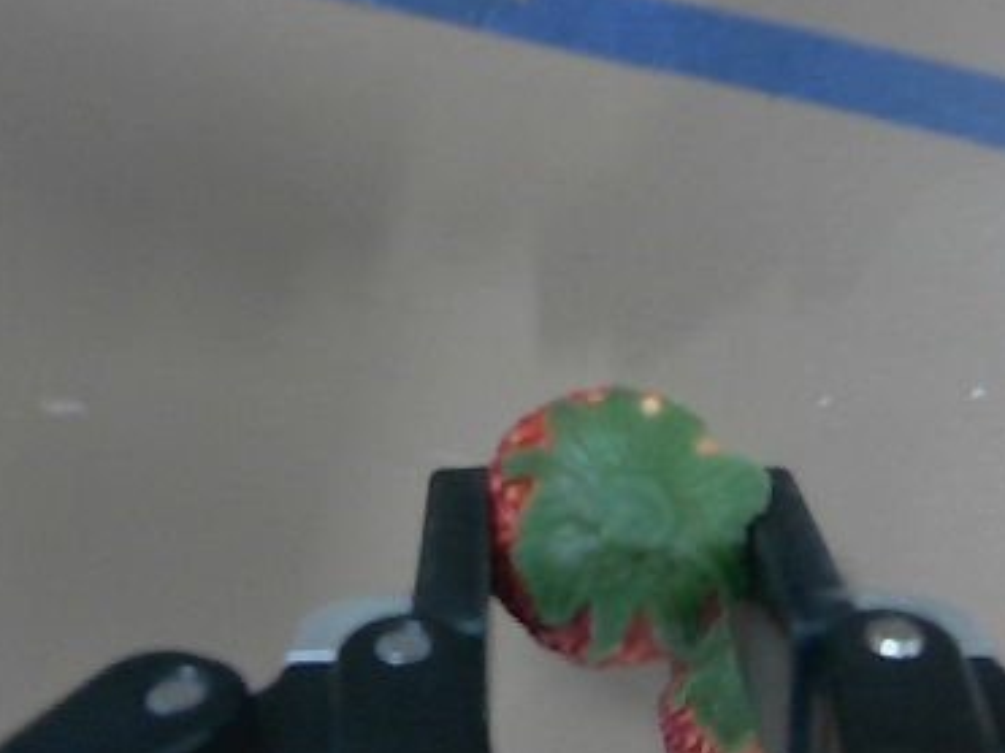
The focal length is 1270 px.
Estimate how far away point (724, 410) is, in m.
0.199
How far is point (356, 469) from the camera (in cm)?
19.6
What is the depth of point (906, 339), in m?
0.198
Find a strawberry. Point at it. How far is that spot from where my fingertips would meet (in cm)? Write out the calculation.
Where the fingertips would meet: pixel (614, 553), depth: about 15.9 cm
Strawberry: pixel (618, 507), depth: about 14.3 cm
Ahead = object depth - fingertip depth = 14.3 - 15.9 = -1.6 cm
Right of the fingertips: about -0.1 cm
Down from the fingertips: about -0.9 cm
Distance = sqrt(ahead^2 + right^2 + down^2) = sqrt((-1.6)^2 + (-0.1)^2 + (-0.9)^2) = 1.8 cm
